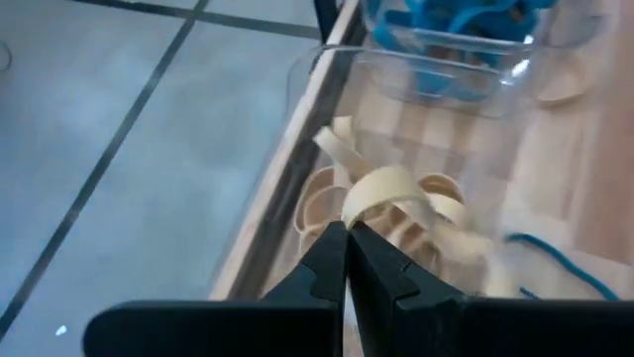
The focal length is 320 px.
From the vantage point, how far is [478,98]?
1.046ft

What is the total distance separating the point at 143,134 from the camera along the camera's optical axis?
1557mm

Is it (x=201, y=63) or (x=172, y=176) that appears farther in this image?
(x=201, y=63)

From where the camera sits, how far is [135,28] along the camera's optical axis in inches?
73.39

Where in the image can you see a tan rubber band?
(381, 188)

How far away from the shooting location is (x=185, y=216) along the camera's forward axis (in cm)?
134.7

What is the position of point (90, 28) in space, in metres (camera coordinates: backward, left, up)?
(-1.960, 1.412, 0.944)

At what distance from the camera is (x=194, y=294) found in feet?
4.015

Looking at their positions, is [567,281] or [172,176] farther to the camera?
[172,176]

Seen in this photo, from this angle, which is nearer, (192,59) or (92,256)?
(92,256)

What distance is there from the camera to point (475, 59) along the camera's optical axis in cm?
32.1

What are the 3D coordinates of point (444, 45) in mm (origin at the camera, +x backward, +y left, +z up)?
(-306, -120, 130)

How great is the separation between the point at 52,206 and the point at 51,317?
1.699ft

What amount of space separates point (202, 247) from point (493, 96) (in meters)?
1.210

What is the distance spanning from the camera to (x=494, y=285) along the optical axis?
0.250 metres

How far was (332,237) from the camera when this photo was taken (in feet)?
0.296

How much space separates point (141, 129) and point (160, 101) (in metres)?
0.170

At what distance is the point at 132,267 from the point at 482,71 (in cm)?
144.9
